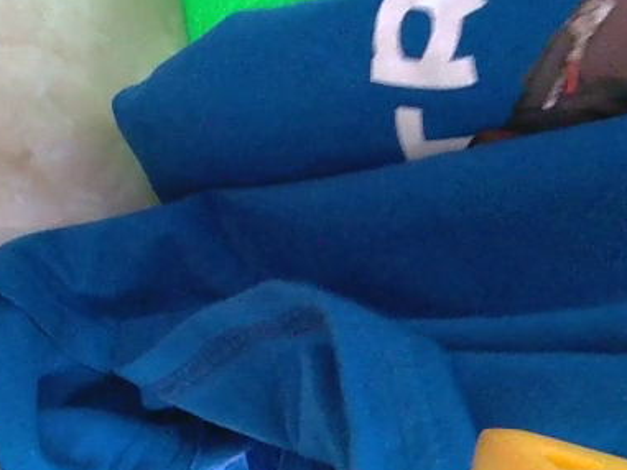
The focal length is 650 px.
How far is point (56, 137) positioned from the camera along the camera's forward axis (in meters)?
0.250

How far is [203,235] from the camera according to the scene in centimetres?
23.4

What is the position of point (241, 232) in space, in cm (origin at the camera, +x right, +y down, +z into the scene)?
(-2.4, -0.1, 21.5)

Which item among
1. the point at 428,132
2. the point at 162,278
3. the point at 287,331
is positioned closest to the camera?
the point at 287,331

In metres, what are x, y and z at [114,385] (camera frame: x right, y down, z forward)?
(-0.073, 0.055, 0.230)

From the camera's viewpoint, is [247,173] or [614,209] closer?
[614,209]

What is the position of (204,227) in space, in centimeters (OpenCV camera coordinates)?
(-4.0, -0.3, 23.4)

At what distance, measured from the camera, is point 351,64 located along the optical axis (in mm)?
176

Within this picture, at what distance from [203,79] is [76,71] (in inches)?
3.51

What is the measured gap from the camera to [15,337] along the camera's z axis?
0.661 ft

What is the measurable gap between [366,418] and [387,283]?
62mm

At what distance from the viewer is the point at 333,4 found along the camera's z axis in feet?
0.584

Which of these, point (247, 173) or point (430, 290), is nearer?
point (430, 290)

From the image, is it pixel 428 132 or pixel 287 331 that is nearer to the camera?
pixel 287 331

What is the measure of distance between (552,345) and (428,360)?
0.027 m

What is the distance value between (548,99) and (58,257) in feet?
0.542

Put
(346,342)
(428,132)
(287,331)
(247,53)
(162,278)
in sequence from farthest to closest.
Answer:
(162,278)
(247,53)
(428,132)
(287,331)
(346,342)

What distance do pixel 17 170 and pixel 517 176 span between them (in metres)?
0.176

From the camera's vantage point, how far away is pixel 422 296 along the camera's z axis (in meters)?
0.175

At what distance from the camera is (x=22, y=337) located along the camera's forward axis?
20.3 cm

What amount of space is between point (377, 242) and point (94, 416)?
0.114m

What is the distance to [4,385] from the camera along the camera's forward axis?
193mm

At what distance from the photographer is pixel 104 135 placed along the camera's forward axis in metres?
0.272
